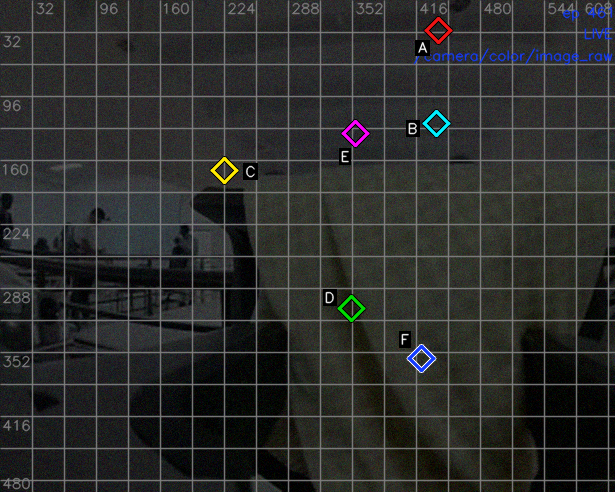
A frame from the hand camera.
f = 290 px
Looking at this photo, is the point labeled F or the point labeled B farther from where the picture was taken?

the point labeled B

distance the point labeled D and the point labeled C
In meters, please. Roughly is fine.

approximately 6.5 m

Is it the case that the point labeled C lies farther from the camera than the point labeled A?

yes

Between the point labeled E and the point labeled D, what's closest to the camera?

the point labeled D

